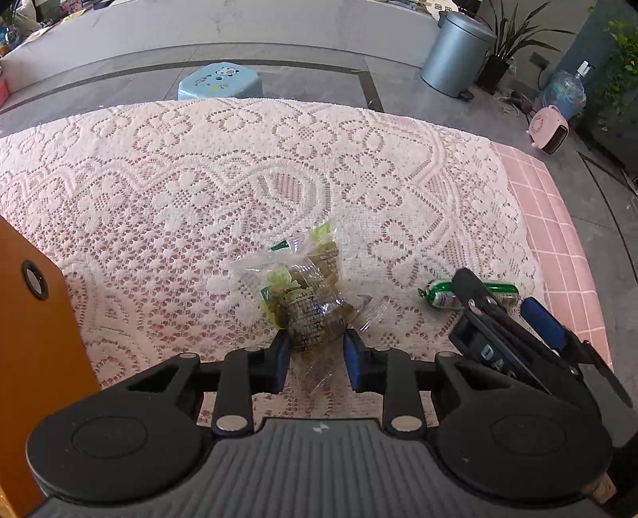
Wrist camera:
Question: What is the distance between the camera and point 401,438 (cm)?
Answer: 5.7 centimeters

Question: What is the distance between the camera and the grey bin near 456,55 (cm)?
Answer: 96.3 centimeters

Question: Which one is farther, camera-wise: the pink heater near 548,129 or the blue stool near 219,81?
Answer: The pink heater

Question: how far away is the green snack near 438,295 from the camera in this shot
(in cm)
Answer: 19.1 centimeters

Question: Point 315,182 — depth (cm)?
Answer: 23.4 centimeters

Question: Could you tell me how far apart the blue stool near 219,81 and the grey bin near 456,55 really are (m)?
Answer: 1.024 meters

